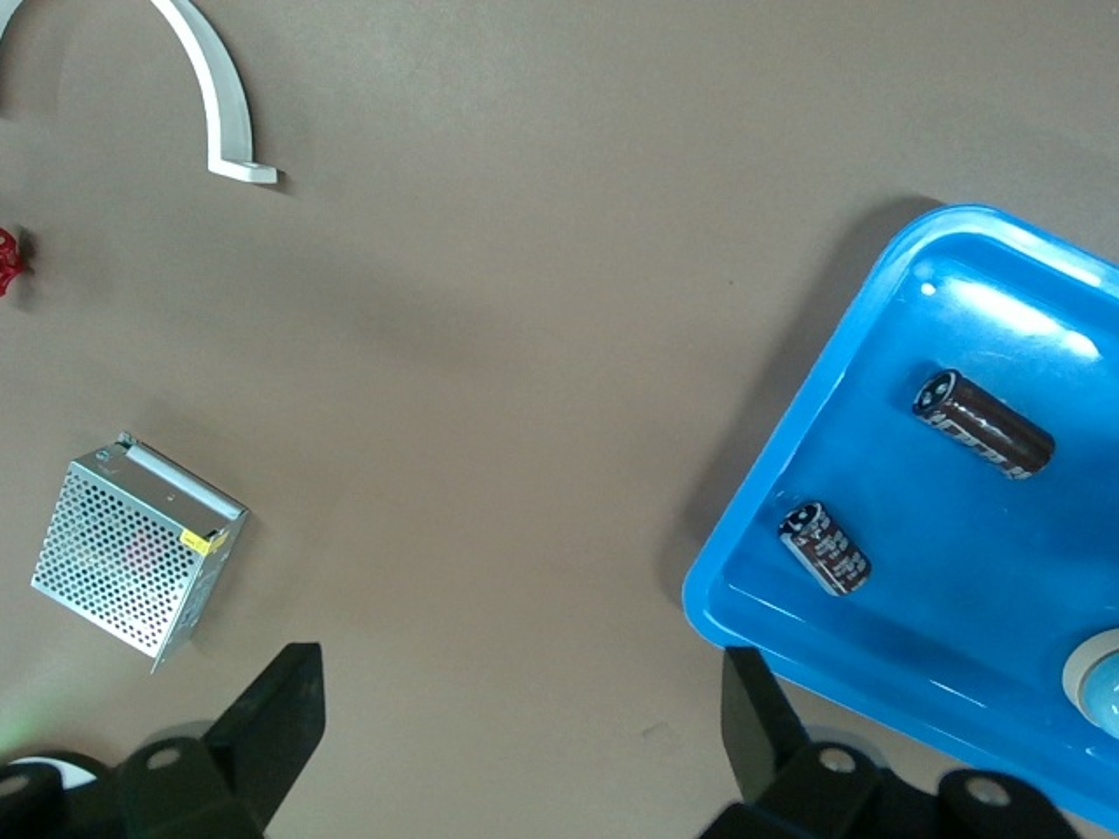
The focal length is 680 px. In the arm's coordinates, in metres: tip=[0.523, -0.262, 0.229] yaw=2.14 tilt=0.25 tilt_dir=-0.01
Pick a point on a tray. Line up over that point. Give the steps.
Tray: at (945, 595)
Spot straight below the gripper: (602, 415)
Offset right in the picture: about 0.200 m
Offset up in the picture: about -0.103 m
Picture right, in the arm's axes = (cos(yaw), sin(yaw)) = (cos(2.14), sin(2.14)) = (-0.539, 0.842)
Picture up, in the arm's axes = (-sin(yaw), cos(yaw)) = (-0.842, -0.539)
Move = offset right * picture right + offset up * picture up = 0.200 * (-0.539, 0.842) + (-0.103) * (-0.842, -0.539) = (-0.021, 0.224) m
Goal = tip + move = (0.523, -0.262) + (-0.021, 0.224) = (0.502, -0.038) m
Length of the move = sqrt((-0.021)^2 + 0.224^2) = 0.225 m
Lined up already (within 0.02 m)? 0.225 >= 0.02, so no
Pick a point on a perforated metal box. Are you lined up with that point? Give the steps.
Perforated metal box: at (137, 554)
Spot straight below the gripper: (602, 415)
Offset right in the picture: about -0.291 m
Offset up in the picture: about -0.088 m
Picture right, in the arm's axes = (cos(yaw), sin(yaw)) = (cos(2.14), sin(2.14)) = (-0.539, 0.842)
Picture up, in the arm's axes = (-sin(yaw), cos(yaw)) = (-0.842, -0.539)
Move = offset right * picture right + offset up * picture up = -0.291 * (-0.539, 0.842) + (-0.088) * (-0.842, -0.539) = (0.231, -0.198) m
Goal = tip + move = (0.523, -0.262) + (0.231, -0.198) = (0.754, -0.460) m
Length of the move = sqrt(0.231^2 + (-0.198)^2) = 0.304 m
Lined up (within 0.02 m)? 0.304 >= 0.02, so no
